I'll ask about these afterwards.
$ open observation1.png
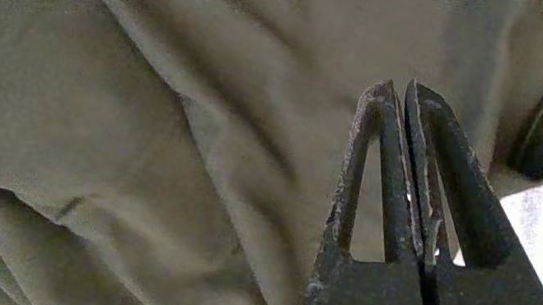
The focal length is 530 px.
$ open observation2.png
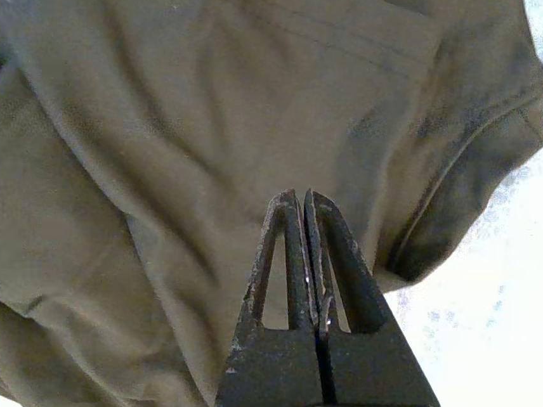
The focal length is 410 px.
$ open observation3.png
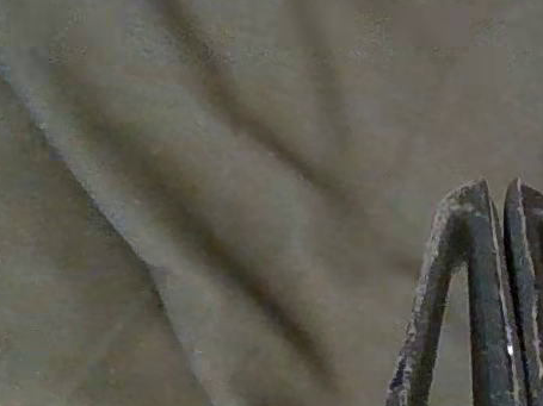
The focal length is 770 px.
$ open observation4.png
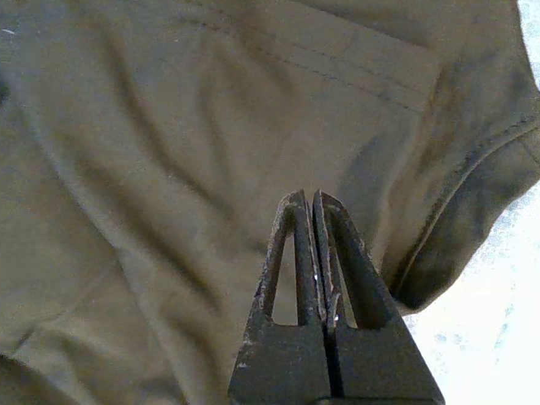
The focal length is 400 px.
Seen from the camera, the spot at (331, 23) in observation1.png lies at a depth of 175 mm.
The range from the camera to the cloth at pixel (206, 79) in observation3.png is 179 mm.
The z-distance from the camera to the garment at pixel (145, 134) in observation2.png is 158 mm.
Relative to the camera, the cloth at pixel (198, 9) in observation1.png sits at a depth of 173 mm.
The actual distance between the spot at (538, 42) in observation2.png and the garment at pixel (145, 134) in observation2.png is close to 162 mm.
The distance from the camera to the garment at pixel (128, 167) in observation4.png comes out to 156 mm.
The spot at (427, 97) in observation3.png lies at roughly 174 mm from the camera.
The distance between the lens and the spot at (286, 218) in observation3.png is 183 mm.
